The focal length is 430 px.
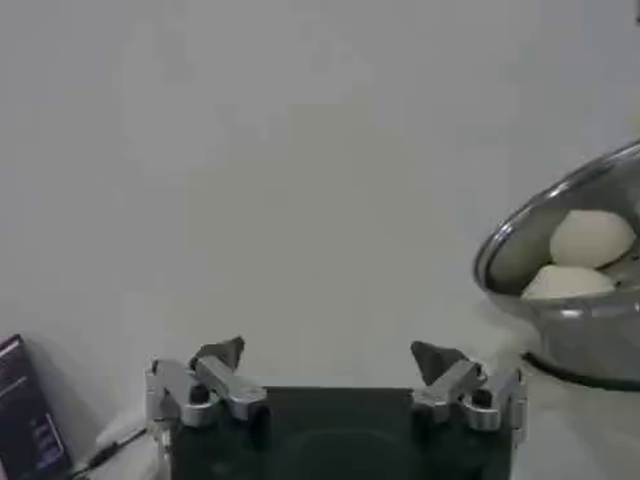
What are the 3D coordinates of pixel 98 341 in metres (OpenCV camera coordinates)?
(-0.223, 0.102, 0.426)

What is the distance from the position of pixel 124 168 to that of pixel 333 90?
0.722 feet

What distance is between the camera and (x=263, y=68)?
0.421 metres

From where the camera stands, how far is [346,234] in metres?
0.437

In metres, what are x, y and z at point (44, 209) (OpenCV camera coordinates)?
(-0.273, -0.030, 0.419)

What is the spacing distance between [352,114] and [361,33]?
3.08 inches

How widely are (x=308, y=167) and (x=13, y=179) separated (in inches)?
11.46

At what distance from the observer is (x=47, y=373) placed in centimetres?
42.4

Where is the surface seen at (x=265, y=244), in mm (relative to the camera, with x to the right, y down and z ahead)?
(-55, 5, 433)

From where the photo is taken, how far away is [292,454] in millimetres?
103

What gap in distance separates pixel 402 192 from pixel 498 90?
141 mm

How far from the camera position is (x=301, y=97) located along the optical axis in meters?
0.426

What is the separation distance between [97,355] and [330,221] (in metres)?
0.271

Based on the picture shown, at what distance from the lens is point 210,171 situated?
1.396 feet

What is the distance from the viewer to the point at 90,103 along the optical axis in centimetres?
41.5

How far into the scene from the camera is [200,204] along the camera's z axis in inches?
16.81

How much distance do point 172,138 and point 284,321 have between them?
21.3 cm

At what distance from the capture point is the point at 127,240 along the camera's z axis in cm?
42.5
